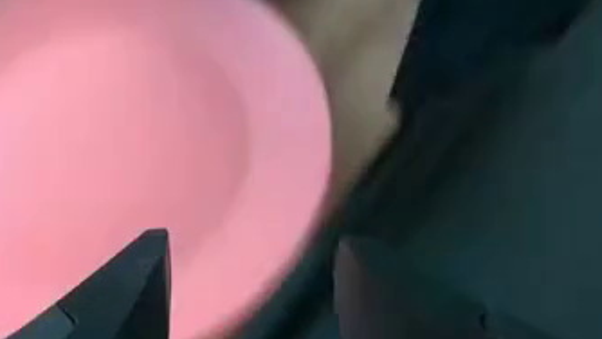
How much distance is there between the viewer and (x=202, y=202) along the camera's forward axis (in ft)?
0.987

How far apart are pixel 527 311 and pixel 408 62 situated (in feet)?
0.406

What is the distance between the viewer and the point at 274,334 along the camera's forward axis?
26.4cm

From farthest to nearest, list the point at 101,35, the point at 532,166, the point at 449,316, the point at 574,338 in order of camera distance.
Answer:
the point at 101,35 > the point at 532,166 > the point at 574,338 > the point at 449,316

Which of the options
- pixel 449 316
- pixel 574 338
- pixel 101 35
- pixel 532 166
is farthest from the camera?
pixel 101 35

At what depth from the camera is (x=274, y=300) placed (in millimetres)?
271

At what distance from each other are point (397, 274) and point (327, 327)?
19.2 cm

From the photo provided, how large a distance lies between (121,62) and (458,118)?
19.5 centimetres

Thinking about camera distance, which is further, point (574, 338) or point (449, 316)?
point (574, 338)

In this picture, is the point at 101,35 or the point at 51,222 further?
the point at 101,35

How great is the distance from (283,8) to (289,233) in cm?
15.1

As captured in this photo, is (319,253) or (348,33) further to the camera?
(348,33)

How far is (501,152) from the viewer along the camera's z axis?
321 millimetres

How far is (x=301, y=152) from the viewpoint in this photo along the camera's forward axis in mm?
316

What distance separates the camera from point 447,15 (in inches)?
9.53

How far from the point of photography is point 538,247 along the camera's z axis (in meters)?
0.297

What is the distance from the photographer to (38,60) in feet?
1.114

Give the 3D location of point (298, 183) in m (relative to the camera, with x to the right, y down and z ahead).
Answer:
(-0.003, 0.007, 0.308)

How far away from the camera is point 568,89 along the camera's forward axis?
1.123 ft

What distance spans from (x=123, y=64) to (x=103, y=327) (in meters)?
0.299

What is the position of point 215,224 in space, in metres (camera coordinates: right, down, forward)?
(-0.044, 0.028, 0.296)

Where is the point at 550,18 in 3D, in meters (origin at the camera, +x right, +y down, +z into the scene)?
(0.072, -0.044, 0.184)

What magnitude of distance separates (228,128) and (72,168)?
3.49 inches
